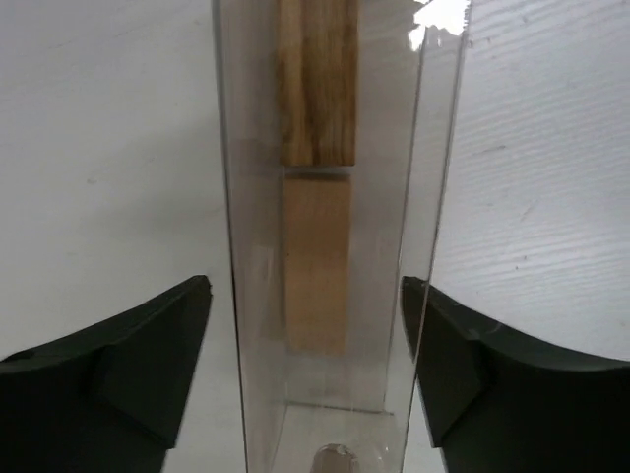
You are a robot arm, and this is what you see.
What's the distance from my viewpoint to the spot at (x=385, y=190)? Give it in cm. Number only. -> 18
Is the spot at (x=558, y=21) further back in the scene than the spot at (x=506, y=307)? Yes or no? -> no
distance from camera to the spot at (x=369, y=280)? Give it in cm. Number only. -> 20
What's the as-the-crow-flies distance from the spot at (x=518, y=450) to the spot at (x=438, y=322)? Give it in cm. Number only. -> 4
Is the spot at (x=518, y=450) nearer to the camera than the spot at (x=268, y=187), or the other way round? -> spot at (x=518, y=450)
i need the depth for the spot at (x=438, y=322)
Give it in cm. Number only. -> 10
